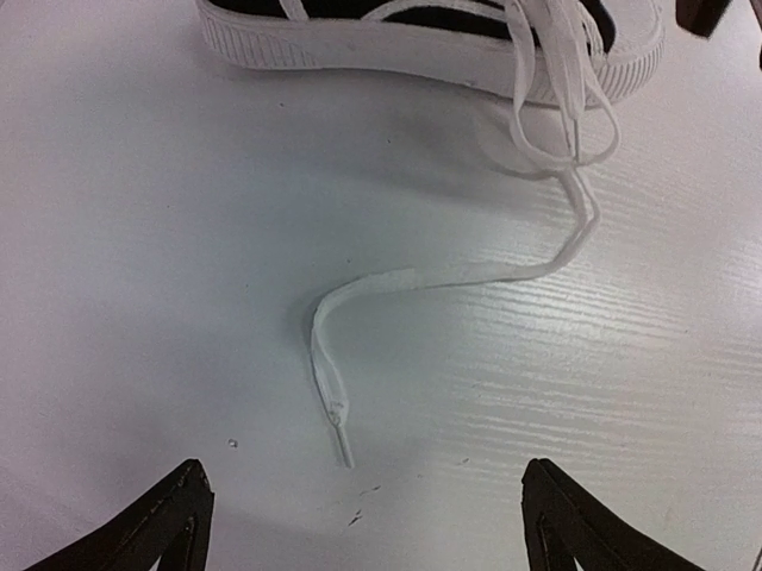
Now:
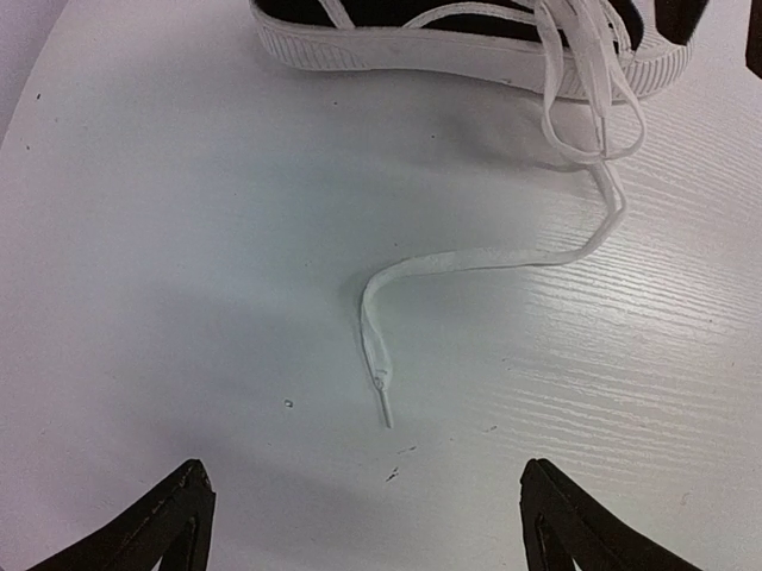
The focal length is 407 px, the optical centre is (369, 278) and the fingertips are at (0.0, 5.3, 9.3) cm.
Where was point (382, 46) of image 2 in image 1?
[337, 42]
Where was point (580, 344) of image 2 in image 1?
[555, 364]
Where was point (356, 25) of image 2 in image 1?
[310, 16]
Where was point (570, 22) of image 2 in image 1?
[543, 19]
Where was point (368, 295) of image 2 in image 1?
[319, 318]
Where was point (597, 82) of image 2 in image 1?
[570, 85]
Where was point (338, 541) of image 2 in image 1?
out of view
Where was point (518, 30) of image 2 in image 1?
[486, 26]
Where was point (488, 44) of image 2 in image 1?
[453, 41]
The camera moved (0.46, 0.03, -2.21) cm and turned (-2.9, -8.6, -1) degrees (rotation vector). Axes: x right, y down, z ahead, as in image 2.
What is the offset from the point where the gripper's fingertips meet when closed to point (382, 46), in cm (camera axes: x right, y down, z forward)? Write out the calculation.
Same point in image 1: (337, 42)
Lens distortion: significant, but it mostly cancels in the depth
Corrected for the turn = (337, 42) rotated by (2.9, 8.6, 1) degrees = (403, 14)
Disparity in y = 14 - 46 = -32 px
Pixels from centre = 14 - 278 = -264 px
Depth = (focal length * move down - pixels from centre * move ahead) / disparity = (407 * 0.03 - (-264) * (-2.21)) / (-32) = (12.21 - 583.44) / (-32) = -571.23 / (-32) = 17.9 cm
Right of the camera ~ 0.6 cm
Down from the camera ~ -11.5 cm
From the fingertips = (right, down, depth) - fingertips = (0.6, -11.5, 17.9) - (0.0, 5.3, 9.3) = (0.6, -16.8, 8.6) cm
Between the fingers? no
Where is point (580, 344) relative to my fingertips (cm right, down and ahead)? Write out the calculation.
Same point in image 1: (555, 364)
Lens distortion: too large to triangulate
Depth ~ 17.1 cm
Right of the camera ~ 9.9 cm
Down from the camera ~ 3.1 cm
From the fingertips = (right, down, depth) - fingertips = (9.9, 3.1, 17.1) - (0.0, 5.3, 9.3) = (9.9, -2.2, 7.8) cm
Between the fingers? no
